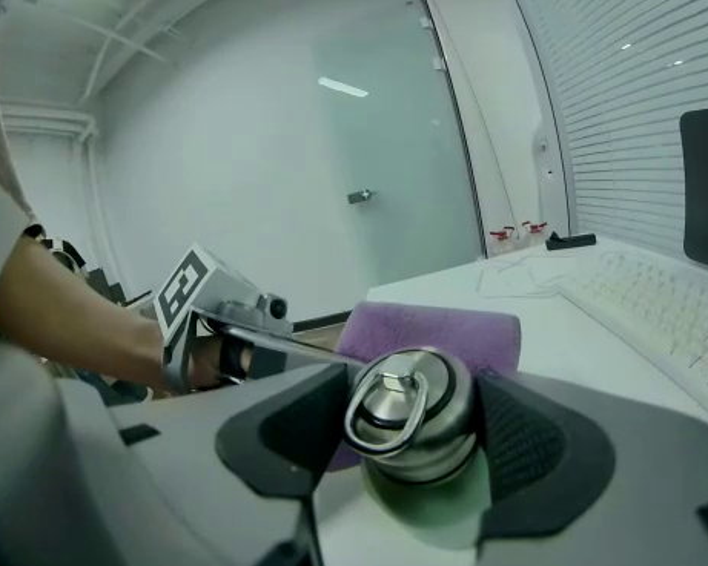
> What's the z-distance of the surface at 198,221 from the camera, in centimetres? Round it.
about 205 centimetres
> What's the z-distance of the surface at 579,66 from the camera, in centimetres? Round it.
about 23 centimetres
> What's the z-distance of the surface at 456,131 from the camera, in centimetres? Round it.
about 125 centimetres
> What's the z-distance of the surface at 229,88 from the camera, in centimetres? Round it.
about 155 centimetres
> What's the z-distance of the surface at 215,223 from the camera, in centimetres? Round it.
about 202 centimetres
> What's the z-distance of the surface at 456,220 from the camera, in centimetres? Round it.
about 149 centimetres
